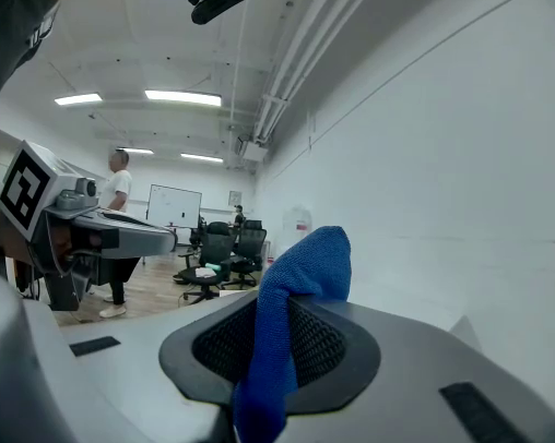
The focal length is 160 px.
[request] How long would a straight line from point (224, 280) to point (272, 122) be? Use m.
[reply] around 2.44 m
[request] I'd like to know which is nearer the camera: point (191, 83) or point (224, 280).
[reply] point (224, 280)
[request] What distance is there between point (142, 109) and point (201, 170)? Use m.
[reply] around 2.60 m
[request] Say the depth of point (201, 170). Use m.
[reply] around 4.99 m
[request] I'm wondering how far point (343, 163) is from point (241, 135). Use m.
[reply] around 2.78 m
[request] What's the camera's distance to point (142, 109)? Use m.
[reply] around 2.54 m
